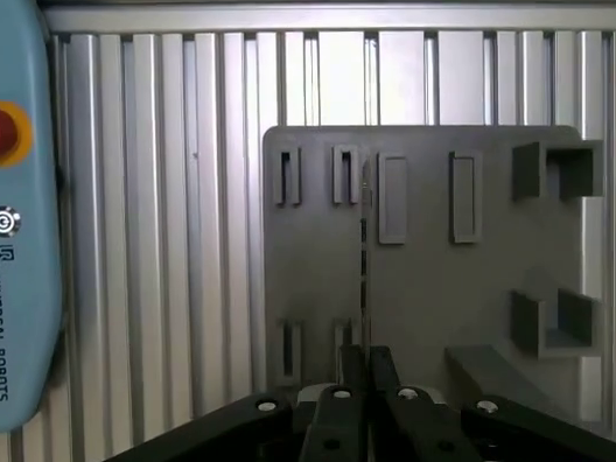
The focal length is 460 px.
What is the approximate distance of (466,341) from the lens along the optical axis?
0.30 m

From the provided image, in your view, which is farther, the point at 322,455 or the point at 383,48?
the point at 383,48

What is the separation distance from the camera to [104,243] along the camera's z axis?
0.31 meters

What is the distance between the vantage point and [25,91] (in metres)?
0.26

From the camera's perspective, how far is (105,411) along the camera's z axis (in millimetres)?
311

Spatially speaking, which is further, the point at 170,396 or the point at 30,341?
the point at 170,396

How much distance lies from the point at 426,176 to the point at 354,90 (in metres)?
0.07

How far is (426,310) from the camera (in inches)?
11.65

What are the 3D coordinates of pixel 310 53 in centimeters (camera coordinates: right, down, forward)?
(0.2, -11.8, 30.2)

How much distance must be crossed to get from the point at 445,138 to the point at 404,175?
3.7cm

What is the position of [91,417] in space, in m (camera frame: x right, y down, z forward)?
(-0.143, 0.123, 0.311)

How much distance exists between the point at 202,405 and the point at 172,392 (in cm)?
2.2

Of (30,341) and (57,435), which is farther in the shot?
(57,435)

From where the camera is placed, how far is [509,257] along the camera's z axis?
11.55 inches

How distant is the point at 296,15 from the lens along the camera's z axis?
29.8 centimetres

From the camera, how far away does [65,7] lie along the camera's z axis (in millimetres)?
302

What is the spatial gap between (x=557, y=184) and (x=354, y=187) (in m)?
0.13

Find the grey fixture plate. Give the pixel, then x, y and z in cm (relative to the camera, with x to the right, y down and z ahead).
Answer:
(307, 279), at (0.0, 3.1, 29.6)
